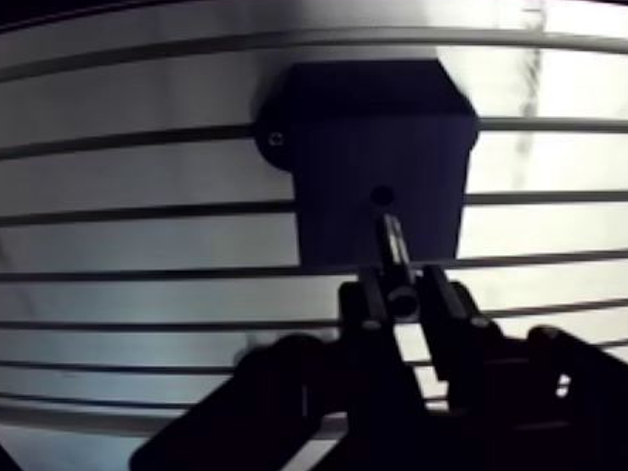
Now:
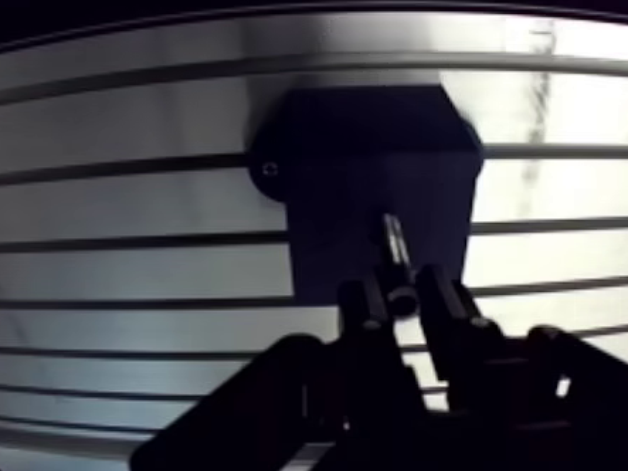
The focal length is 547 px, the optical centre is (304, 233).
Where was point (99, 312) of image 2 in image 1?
[108, 284]
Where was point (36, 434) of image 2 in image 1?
[42, 411]
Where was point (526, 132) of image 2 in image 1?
[520, 106]
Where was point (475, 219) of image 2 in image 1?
[469, 190]
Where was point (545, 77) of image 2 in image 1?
[537, 53]
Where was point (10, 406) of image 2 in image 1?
[17, 382]
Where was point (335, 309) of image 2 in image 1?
[337, 279]
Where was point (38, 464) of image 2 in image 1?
[44, 441]
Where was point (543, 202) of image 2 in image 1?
[536, 174]
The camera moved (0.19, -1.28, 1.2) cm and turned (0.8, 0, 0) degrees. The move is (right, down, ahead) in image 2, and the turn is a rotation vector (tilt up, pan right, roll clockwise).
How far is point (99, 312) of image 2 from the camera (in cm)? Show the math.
In image 1: (108, 284)
Lens distortion: too large to triangulate
Estimated depth ≈ 34.4 cm
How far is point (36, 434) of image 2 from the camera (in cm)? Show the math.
In image 1: (42, 411)
Lens distortion: too large to triangulate
Estimated depth ≈ 44.8 cm
